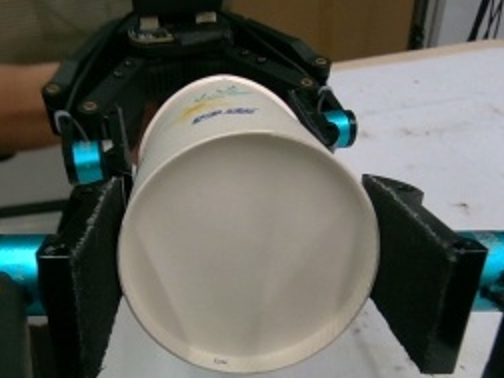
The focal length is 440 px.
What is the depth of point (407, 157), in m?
0.363
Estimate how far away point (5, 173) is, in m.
1.792
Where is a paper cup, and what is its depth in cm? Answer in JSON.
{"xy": [251, 231], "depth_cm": 8.3}
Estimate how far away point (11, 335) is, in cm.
6.1
